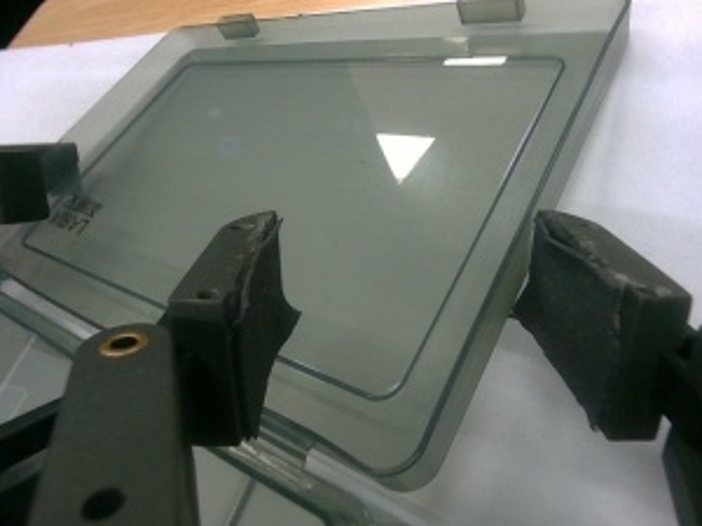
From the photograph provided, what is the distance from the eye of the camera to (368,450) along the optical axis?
11.7 cm

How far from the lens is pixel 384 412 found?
12.0 cm

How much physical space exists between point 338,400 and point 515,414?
0.043m

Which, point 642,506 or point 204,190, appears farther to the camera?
point 204,190

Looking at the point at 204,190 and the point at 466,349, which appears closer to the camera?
the point at 466,349

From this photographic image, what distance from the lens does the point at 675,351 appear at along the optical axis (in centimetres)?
6.9

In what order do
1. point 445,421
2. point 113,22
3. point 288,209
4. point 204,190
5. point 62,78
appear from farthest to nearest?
1. point 113,22
2. point 62,78
3. point 204,190
4. point 288,209
5. point 445,421

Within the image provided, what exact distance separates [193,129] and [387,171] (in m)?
0.105

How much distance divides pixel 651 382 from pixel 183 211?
6.58 inches

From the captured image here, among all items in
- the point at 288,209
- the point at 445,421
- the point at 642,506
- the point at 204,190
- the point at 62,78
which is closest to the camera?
the point at 642,506

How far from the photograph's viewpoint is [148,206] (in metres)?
0.205

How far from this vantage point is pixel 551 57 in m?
0.148

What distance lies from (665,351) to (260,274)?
0.062 m

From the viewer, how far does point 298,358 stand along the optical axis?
5.45 inches

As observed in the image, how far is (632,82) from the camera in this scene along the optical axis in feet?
0.433

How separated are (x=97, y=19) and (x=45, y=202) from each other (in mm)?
290

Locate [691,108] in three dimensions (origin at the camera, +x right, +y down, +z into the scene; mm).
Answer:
(84, -38, 121)

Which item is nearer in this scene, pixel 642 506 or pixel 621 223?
pixel 642 506

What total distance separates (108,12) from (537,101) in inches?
14.72

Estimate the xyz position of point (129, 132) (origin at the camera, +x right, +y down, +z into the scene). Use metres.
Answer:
(-0.105, -0.062, 0.244)

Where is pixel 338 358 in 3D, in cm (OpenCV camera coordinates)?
(-0.3, 2.5, 13.3)

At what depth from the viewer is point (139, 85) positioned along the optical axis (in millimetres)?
263

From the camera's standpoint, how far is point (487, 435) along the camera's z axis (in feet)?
0.359
